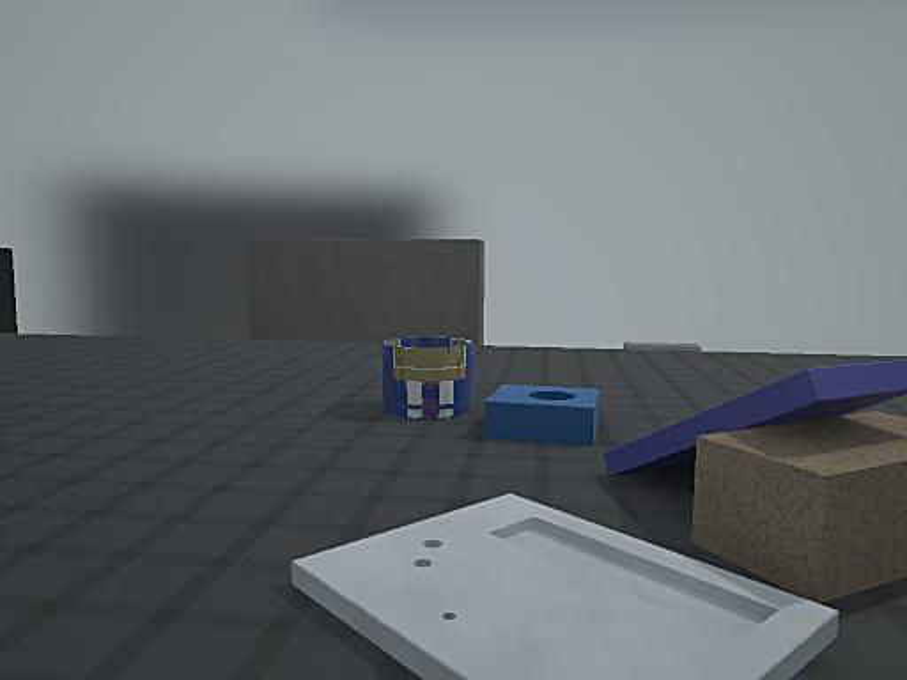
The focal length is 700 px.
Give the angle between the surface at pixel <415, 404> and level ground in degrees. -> 88
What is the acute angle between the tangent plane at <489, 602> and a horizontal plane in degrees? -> 0
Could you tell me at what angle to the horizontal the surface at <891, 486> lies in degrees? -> 90
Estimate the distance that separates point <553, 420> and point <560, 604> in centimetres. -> 23
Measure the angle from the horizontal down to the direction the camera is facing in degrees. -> 7
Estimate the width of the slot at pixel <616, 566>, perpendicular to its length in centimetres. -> 3
